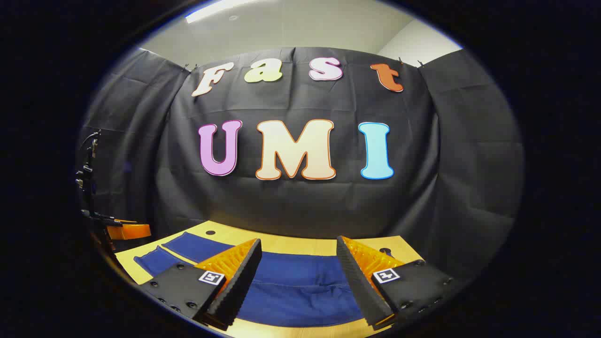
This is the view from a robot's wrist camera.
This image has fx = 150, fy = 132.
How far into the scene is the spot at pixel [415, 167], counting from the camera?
Approx. 63.8cm.
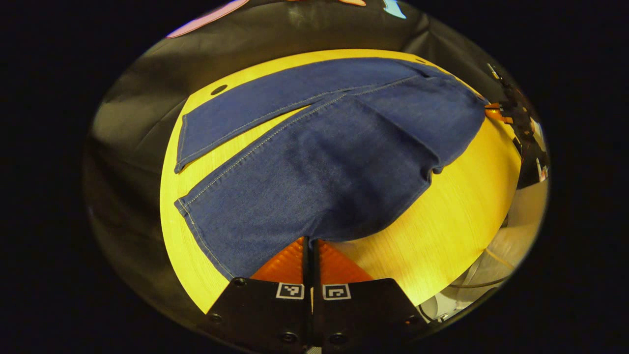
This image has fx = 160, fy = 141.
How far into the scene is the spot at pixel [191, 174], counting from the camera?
Approx. 18.5cm.
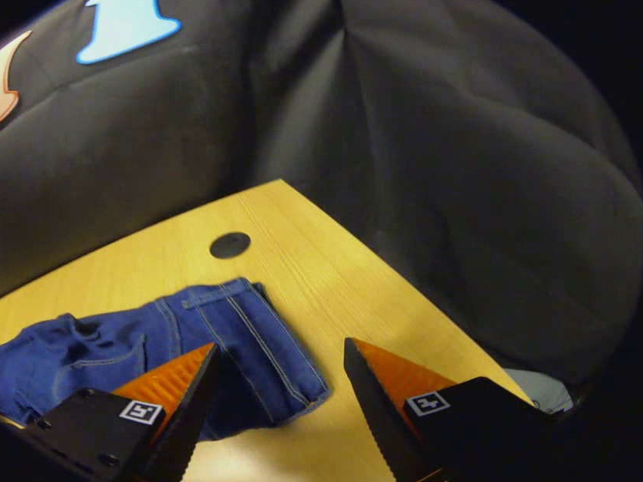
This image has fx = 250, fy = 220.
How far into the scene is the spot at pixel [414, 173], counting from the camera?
Approx. 53.4cm.
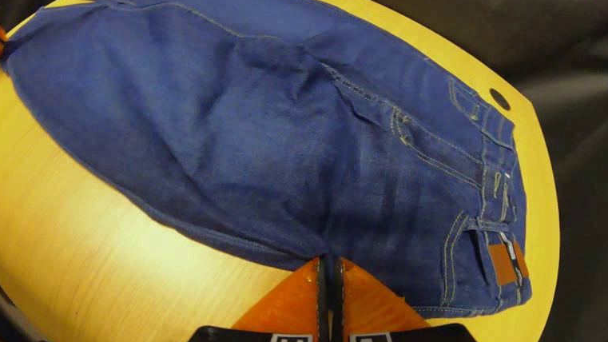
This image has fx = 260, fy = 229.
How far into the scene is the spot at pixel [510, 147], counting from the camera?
Approx. 26.4cm.
